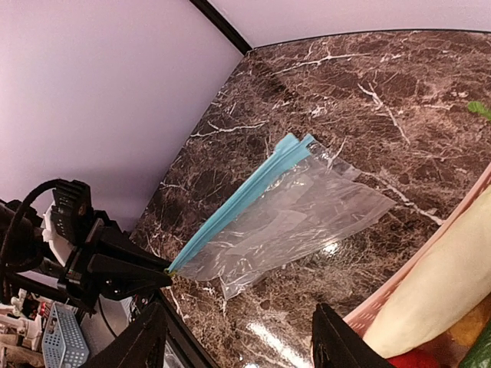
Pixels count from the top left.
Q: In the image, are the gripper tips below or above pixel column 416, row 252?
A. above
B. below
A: B. below
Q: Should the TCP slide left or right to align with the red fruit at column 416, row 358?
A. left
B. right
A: B. right
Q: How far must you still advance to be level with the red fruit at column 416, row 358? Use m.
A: 0.013 metres
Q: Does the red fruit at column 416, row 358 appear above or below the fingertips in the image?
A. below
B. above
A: A. below
